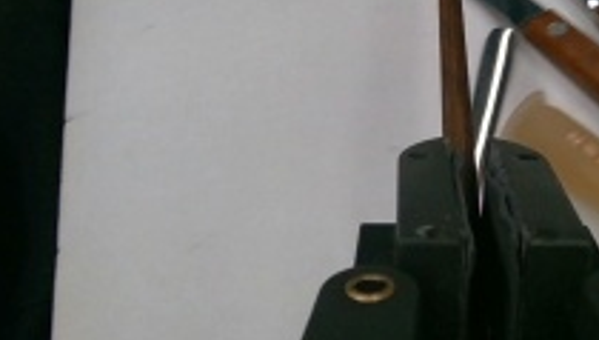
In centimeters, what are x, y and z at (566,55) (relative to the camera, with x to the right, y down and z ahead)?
(8.3, -3.6, 18.2)

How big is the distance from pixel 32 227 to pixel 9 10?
5.47 inches

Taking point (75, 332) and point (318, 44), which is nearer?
point (75, 332)

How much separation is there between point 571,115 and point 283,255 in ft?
0.317

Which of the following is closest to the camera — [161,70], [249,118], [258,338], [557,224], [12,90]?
[557,224]

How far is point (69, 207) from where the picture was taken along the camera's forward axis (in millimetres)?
213

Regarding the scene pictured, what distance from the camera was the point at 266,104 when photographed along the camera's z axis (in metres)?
0.214

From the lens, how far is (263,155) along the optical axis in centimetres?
20.3

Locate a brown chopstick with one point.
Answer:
(449, 1)

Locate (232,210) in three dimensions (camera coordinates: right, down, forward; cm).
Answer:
(-1.9, 1.2, 19.6)

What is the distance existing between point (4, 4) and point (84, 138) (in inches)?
7.29

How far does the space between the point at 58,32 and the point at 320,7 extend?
0.166 meters

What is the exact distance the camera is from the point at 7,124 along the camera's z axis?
324 mm

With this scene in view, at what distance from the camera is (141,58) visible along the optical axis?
240 mm

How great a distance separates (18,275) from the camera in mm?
280

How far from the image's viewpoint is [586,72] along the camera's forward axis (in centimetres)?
17.6

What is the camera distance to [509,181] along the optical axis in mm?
86

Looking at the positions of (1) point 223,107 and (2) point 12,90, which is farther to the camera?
(2) point 12,90
